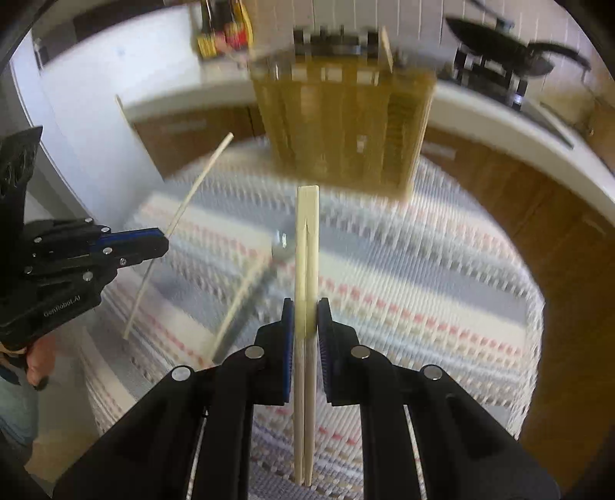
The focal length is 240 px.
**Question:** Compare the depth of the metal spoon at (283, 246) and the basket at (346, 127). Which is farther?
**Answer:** The metal spoon

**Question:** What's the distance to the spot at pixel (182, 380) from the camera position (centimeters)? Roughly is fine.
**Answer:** 6 centimeters

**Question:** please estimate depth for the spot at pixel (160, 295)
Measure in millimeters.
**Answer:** 236 millimeters

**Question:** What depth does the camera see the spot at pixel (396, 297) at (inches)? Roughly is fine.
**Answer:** 8 inches

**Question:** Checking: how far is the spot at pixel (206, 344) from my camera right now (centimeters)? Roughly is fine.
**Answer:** 20 centimeters

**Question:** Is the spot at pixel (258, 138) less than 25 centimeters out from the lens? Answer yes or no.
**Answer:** No

